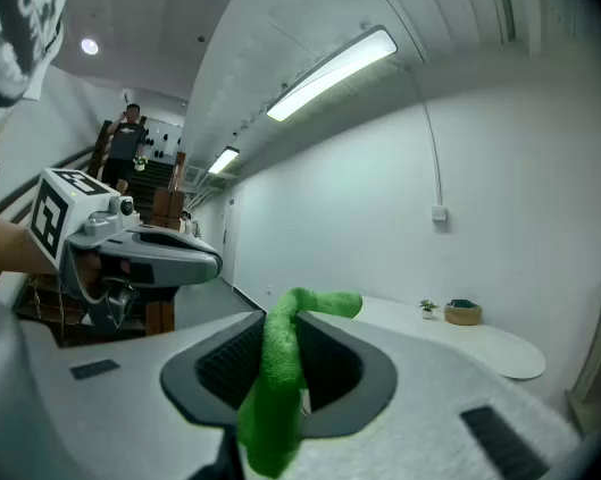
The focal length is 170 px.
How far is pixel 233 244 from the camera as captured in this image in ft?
11.086

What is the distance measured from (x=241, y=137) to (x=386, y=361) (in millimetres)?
2973

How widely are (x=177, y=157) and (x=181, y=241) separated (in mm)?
3134

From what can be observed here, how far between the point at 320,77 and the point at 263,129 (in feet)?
4.916

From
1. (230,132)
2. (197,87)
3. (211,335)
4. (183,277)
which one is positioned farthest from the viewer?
(230,132)

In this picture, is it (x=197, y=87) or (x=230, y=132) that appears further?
(x=230, y=132)

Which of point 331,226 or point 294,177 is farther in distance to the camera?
point 294,177

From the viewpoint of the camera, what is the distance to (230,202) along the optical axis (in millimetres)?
3760

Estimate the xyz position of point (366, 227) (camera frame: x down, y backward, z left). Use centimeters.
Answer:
(-9.4, -130.8, -51.7)

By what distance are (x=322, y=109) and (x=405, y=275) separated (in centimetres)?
191.3

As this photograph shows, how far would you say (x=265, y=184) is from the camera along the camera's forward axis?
255.1 cm

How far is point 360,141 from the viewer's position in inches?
52.93

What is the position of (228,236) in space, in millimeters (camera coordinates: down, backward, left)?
(-65, -3648, 1619)

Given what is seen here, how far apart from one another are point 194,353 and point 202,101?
2020 millimetres

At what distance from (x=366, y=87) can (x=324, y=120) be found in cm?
57.6

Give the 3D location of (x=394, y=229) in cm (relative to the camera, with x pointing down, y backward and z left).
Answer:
(-6.5, -114.0, -66.5)

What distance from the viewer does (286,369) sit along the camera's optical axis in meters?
0.088

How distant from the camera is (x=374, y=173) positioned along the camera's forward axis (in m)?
1.258

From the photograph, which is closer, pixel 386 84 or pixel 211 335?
pixel 211 335

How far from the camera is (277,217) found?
2234mm

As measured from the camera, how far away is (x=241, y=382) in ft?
0.243

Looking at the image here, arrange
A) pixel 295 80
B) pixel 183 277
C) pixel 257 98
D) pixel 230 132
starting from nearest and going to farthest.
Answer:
pixel 183 277 → pixel 295 80 → pixel 257 98 → pixel 230 132

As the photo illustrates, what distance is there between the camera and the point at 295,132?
6.722ft
